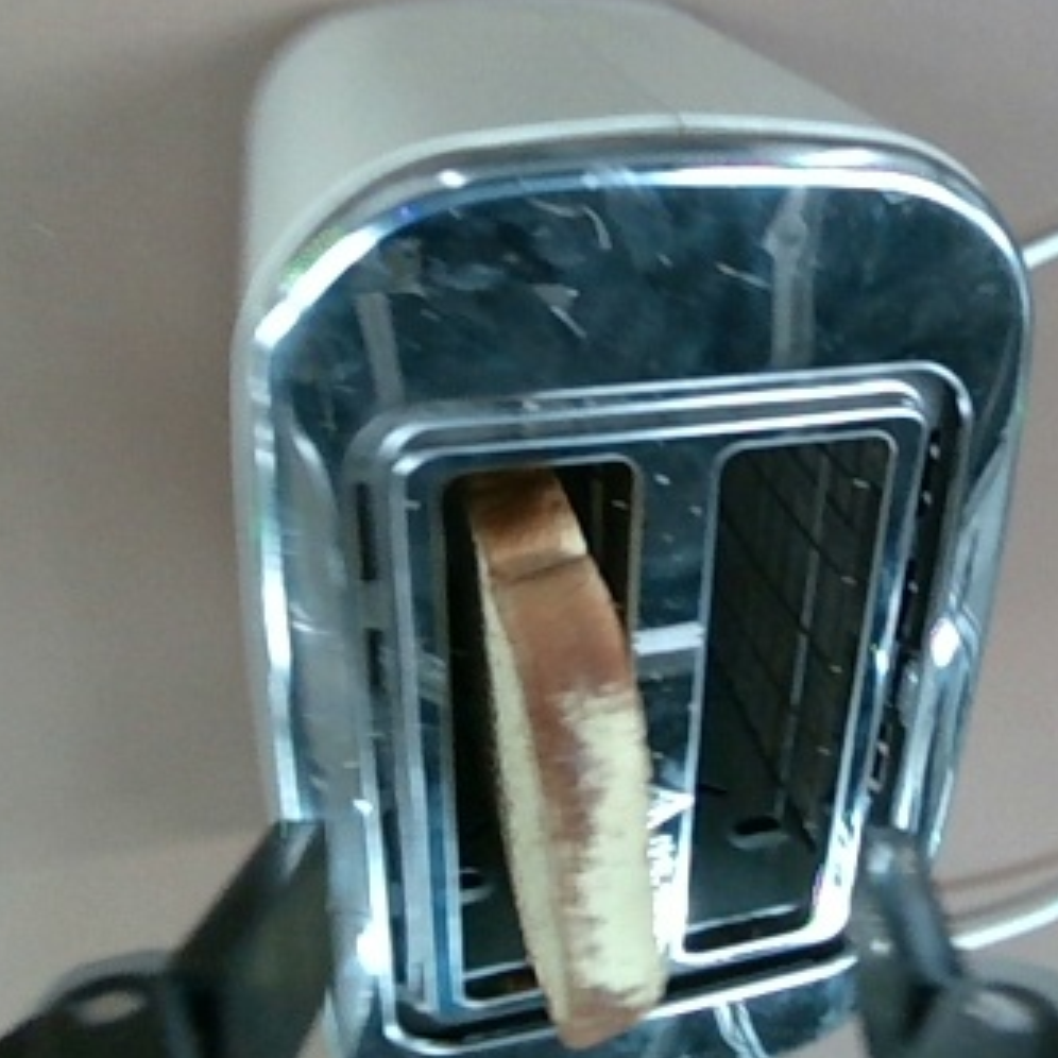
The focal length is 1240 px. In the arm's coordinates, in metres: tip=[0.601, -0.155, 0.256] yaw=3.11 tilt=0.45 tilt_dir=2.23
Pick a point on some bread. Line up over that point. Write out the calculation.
Bread: pixel (562, 763)
Spot straight below the gripper: (525, 655)
Gap right in the picture ≈ 0.004 m
Gap up in the picture ≈ -0.018 m
Picture right, in the arm's axes = (cos(yaw), sin(yaw)) = (cos(3.11), sin(3.11)) = (-1.000, 0.032)
Picture up, in the arm's axes = (-sin(yaw), cos(yaw)) = (-0.032, -1.000)
Move = gap right × picture right + gap up × picture up = 0.004 × (-1.000, 0.032) + (-0.018) × (-0.032, -1.000) = (-0.003, 0.018) m
New position = tip + move = (0.601, -0.155) + (-0.003, 0.018) = (0.598, -0.137) m
Distance to move = √((-0.003)² + 0.018²) = 0.018 m
Lined up to begin with (within 0.02 m)? 0.018 < 0.02, so yes
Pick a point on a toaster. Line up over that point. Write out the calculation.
Toaster: pixel (613, 272)
Spot straight below the gripper: (525, 655)
Gap right in the picture ≈ 0.022 m
Gap up in the picture ≈ 0.060 m
Picture right, in the arm's axes = (cos(yaw), sin(yaw)) = (cos(3.11), sin(3.11)) = (-1.000, 0.032)
Picture up, in the arm's axes = (-sin(yaw), cos(yaw)) = (-0.032, -1.000)
Move = gap right × picture right + gap up × picture up = 0.022 × (-1.000, 0.032) + 0.060 × (-0.032, -1.000) = (-0.024, -0.059) m
New position = tip + move = (0.601, -0.155) + (-0.024, -0.059) = (0.577, -0.214) m
Distance to move = √((-0.024)² + (-0.059)²) = 0.064 m
Lined up to begin with (within 0.02 m)? 0.064 ≥ 0.02, so no
